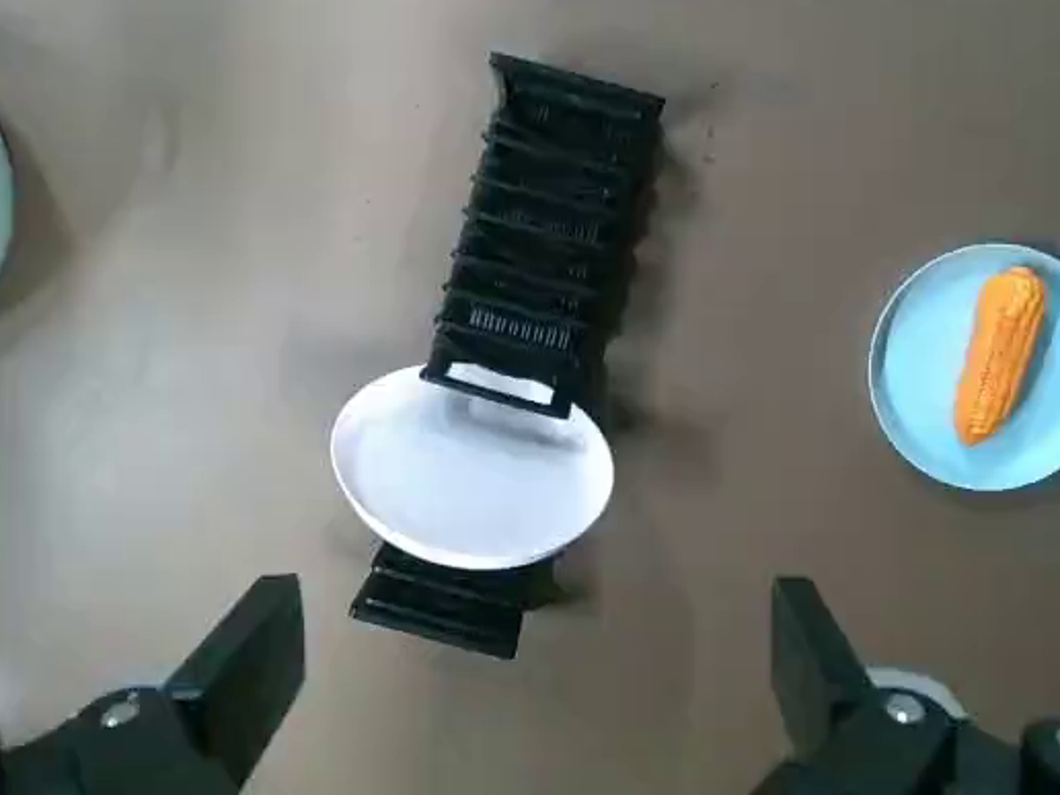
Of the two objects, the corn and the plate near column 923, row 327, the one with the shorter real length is the corn.
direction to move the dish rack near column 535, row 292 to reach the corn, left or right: right
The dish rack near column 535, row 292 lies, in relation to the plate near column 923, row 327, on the left side of it in the image.
